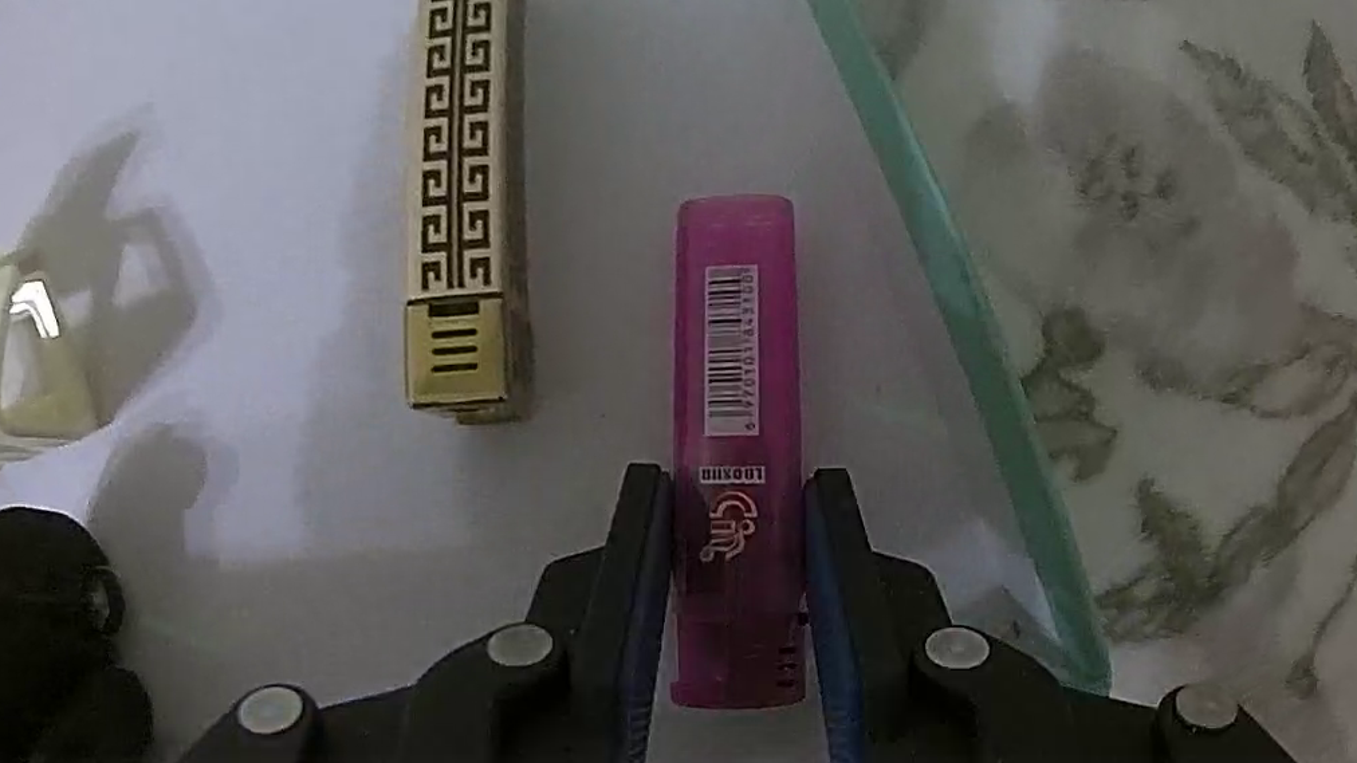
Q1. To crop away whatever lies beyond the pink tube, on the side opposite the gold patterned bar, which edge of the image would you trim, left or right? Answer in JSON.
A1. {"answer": "right"}

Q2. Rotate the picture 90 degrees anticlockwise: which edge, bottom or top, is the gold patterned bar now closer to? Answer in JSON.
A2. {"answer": "bottom"}

